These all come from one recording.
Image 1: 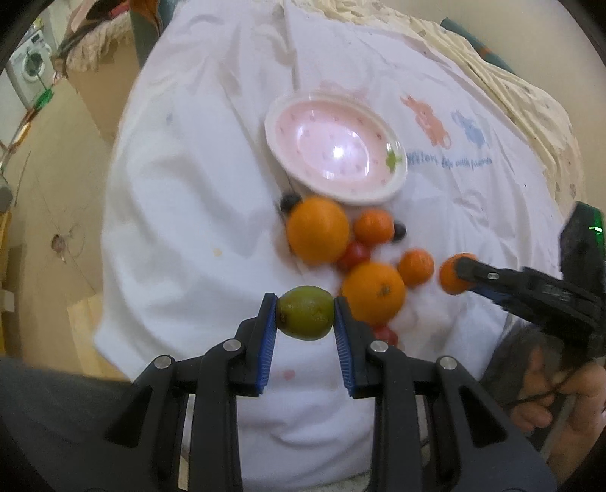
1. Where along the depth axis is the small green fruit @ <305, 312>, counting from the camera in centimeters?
10.6
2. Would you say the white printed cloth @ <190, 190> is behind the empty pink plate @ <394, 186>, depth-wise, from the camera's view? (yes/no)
no
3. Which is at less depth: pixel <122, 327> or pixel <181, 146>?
pixel <122, 327>
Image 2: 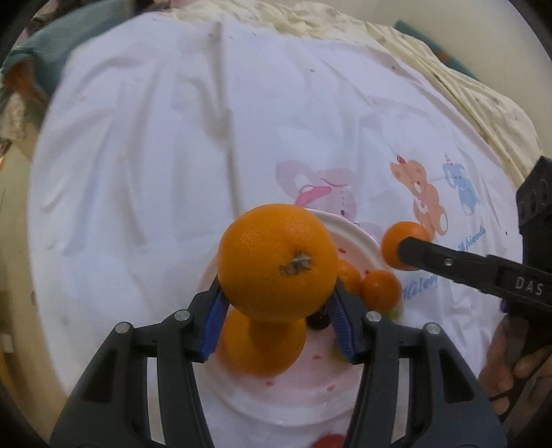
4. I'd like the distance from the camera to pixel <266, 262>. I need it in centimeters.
8.1
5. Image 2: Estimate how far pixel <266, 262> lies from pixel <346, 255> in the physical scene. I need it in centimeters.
14.6
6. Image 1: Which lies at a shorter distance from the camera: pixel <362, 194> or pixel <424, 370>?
pixel <424, 370>
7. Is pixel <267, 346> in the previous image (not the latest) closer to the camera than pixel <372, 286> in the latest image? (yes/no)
yes
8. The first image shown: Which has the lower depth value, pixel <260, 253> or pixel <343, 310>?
pixel <343, 310>
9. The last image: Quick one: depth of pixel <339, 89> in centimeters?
31.7
